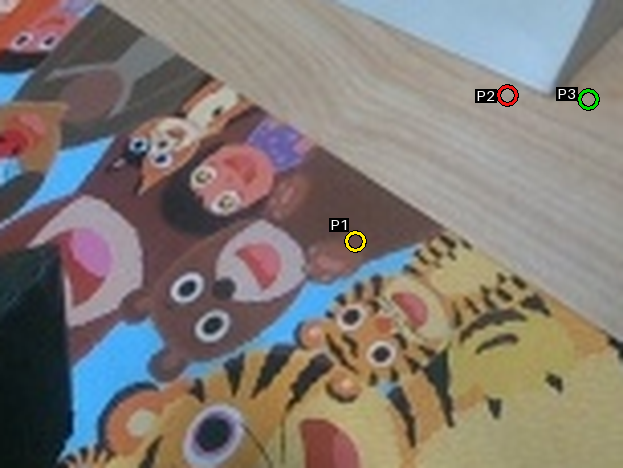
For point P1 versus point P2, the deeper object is point P2.
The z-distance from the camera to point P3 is nineteen centimetres.
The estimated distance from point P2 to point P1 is six centimetres.
